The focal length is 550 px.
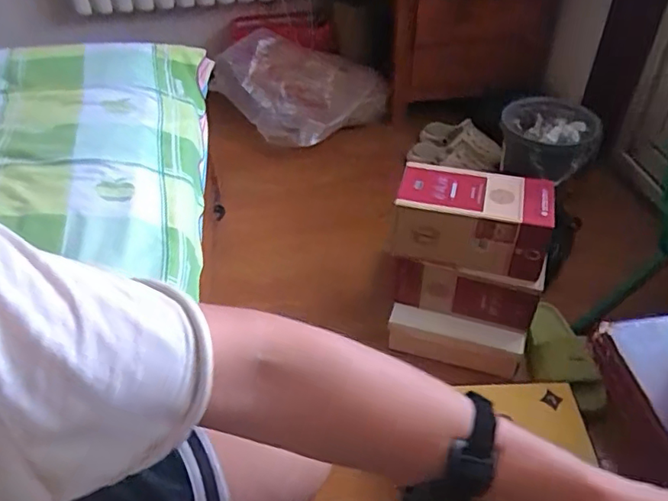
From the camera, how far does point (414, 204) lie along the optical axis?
3.240 ft

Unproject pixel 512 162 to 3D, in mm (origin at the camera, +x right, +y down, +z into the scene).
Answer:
(467, -230, 1443)

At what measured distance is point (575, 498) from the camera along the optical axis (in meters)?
0.387

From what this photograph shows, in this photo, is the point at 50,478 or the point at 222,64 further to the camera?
the point at 222,64

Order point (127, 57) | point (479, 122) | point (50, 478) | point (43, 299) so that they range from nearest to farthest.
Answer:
point (43, 299) → point (50, 478) → point (127, 57) → point (479, 122)

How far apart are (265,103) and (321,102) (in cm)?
18.8

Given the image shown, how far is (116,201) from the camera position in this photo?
0.915 m

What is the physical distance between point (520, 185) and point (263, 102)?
3.311ft

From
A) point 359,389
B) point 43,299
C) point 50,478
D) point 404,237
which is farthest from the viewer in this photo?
point 404,237

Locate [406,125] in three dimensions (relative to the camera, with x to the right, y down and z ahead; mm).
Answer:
(238, -409, 1811)

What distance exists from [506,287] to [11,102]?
1061mm

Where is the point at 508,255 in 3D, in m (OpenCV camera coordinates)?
(0.315, 0.009, 0.995)

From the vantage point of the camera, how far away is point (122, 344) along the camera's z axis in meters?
0.280

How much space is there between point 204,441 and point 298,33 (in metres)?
1.647

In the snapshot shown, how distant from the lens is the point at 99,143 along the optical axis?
101.9 centimetres

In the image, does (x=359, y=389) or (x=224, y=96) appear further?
(x=224, y=96)

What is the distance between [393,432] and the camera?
0.356 m

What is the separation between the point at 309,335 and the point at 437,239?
2.280ft

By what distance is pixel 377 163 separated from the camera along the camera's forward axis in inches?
61.10

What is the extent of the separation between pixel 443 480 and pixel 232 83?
151.8cm

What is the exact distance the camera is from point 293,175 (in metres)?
1.644

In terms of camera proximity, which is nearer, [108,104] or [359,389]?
[359,389]

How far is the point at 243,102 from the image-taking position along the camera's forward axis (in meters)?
1.692
